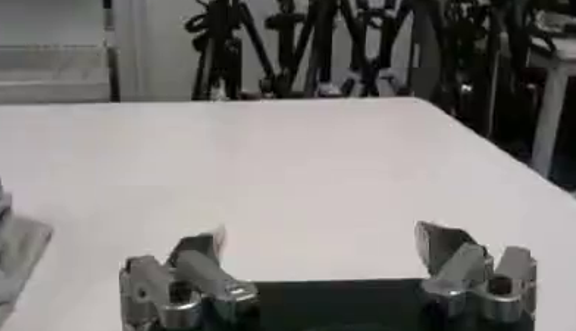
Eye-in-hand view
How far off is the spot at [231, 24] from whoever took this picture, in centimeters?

105.9 centimeters

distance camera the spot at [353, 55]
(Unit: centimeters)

136.1 centimeters

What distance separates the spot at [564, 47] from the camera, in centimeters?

134.3 centimeters

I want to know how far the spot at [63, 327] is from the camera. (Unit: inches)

11.2 inches

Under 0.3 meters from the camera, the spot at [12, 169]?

nope

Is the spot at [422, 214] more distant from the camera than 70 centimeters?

nope

